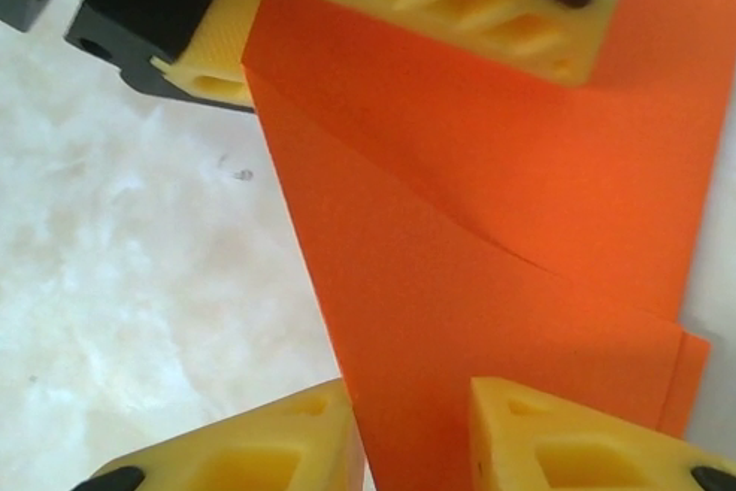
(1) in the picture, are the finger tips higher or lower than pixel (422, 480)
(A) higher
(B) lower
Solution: A
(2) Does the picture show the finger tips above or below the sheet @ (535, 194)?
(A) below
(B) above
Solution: A
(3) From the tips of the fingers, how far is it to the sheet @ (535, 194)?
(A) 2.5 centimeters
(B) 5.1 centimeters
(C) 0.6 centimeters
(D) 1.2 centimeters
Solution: B
